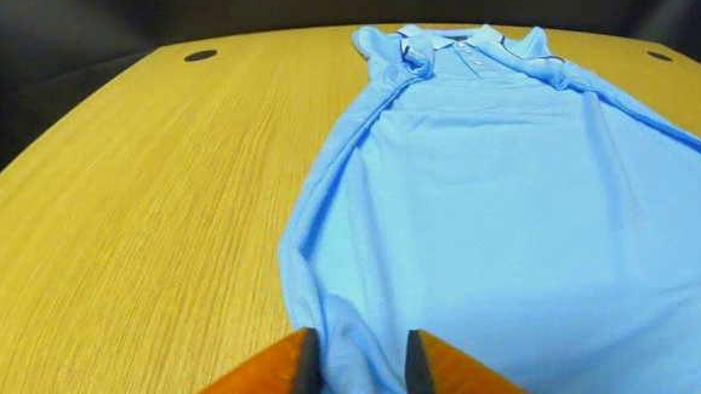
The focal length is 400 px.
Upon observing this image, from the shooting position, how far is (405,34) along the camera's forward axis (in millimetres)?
500

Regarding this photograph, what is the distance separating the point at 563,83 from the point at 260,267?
0.355 metres

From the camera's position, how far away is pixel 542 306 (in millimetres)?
156

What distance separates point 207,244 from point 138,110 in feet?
0.863

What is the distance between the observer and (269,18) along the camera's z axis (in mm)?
592

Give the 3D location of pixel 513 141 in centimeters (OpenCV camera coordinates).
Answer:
(12.2, -4.7, 26.9)

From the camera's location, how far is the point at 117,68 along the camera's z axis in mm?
589

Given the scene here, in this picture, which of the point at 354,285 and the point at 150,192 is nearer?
the point at 354,285

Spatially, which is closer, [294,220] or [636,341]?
[636,341]

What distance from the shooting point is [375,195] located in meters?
0.230

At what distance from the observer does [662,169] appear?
228 millimetres

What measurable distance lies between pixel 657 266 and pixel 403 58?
1.115 ft

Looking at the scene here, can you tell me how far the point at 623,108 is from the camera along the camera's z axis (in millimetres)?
297

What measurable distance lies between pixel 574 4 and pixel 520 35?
0.191m

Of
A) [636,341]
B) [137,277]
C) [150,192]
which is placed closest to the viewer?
[636,341]

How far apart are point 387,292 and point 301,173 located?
117 millimetres

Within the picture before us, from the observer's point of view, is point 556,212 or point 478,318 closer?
point 478,318

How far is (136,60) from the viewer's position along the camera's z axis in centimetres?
59.6

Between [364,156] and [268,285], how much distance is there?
124mm

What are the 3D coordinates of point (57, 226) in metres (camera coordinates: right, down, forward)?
(-0.210, 0.025, 0.219)

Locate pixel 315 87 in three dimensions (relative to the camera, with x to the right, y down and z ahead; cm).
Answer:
(-3.5, -12.4, 37.4)

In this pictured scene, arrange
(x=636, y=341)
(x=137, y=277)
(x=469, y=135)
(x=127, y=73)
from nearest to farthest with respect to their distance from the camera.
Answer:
(x=636, y=341), (x=137, y=277), (x=469, y=135), (x=127, y=73)

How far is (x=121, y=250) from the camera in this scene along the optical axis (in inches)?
7.86
